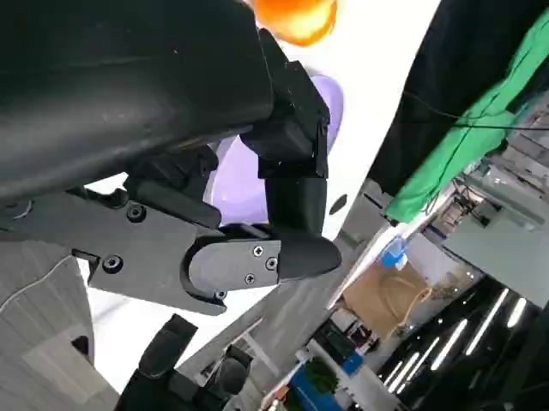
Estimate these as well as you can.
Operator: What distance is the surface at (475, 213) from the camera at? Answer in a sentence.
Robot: The distance between the camera and the surface at (475, 213) comes out to 4.3 ft.
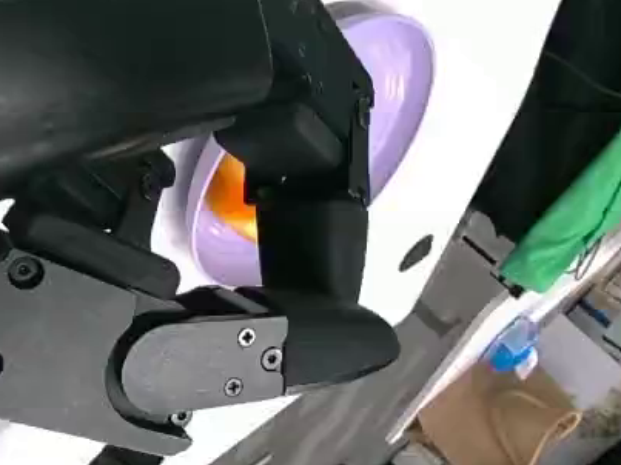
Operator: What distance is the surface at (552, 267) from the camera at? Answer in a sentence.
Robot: The distance between the camera and the surface at (552, 267) comes out to 3.0 ft.
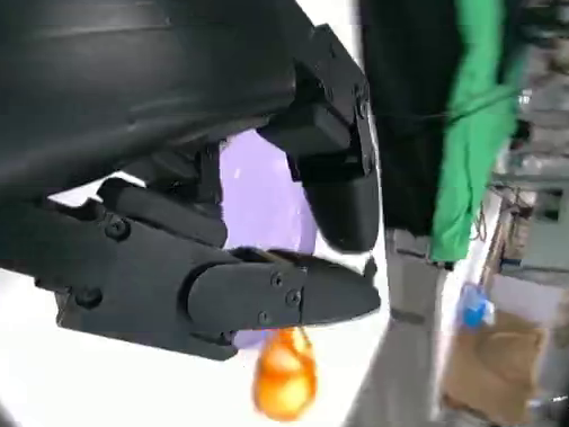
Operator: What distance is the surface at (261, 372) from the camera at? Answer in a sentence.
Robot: The distance between the camera and the surface at (261, 372) comes out to 1.5 ft.
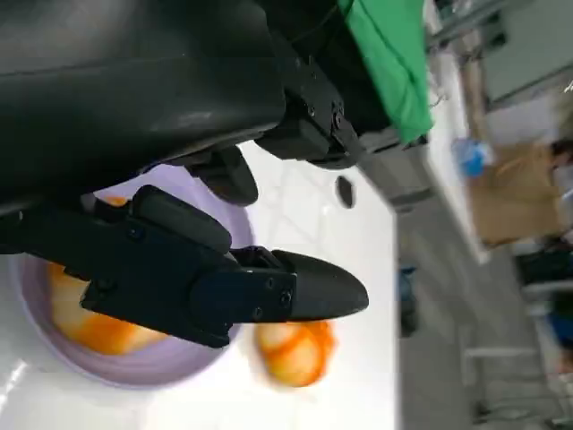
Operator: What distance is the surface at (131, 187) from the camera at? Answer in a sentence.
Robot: The distance between the camera and the surface at (131, 187) comes out to 0.9 ft.
